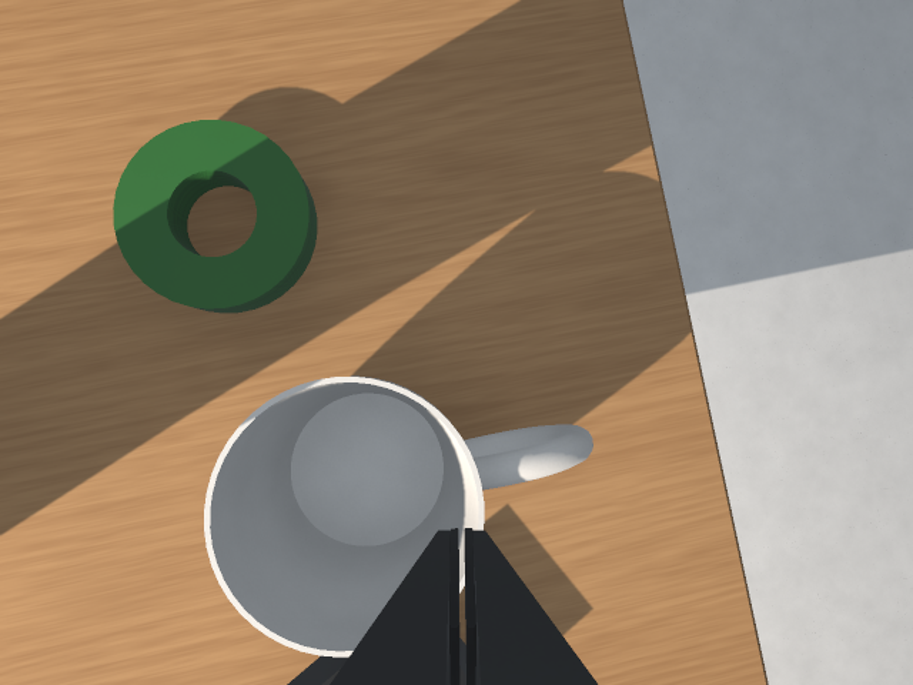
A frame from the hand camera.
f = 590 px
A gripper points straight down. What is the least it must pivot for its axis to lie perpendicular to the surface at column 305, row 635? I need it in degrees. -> 89
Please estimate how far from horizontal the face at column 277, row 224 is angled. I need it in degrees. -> 0
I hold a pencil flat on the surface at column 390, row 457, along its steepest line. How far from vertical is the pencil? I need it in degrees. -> 90
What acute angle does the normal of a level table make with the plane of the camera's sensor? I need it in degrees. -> 86
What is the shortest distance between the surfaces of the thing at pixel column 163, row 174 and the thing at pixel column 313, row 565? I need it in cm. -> 4.2
